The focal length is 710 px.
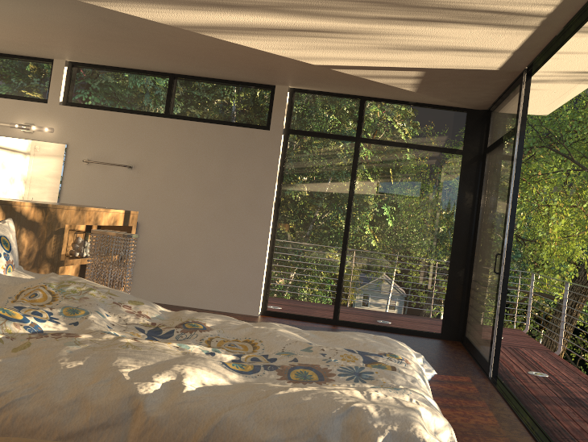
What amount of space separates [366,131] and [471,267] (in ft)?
6.05

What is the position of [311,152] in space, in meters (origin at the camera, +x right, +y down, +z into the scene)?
(0.19, -0.75, 7.72)

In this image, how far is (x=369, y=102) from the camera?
765 centimetres

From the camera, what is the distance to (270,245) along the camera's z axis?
7.75 m

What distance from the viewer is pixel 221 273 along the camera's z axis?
7699 mm

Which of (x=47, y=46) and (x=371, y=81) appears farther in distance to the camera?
(x=47, y=46)

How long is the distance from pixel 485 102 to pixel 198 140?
3060 millimetres

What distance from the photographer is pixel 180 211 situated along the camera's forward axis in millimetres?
7758

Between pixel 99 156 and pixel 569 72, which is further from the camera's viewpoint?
pixel 99 156

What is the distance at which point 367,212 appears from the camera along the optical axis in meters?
7.63

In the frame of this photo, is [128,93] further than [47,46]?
Yes

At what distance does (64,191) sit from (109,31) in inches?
133

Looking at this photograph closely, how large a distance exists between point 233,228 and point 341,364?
212 inches

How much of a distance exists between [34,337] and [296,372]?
79 centimetres

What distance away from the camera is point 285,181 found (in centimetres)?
774

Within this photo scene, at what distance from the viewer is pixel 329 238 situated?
302 inches

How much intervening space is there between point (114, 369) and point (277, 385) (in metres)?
0.43

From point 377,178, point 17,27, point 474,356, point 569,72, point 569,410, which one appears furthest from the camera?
point 377,178

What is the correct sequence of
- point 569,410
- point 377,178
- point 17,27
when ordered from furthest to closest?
point 377,178, point 17,27, point 569,410

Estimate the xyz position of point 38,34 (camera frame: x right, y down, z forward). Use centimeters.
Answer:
(-199, -146, 569)

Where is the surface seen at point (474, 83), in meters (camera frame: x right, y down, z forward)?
(1.58, -1.20, 6.10)

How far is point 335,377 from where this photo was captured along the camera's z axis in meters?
2.24

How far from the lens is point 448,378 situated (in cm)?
543
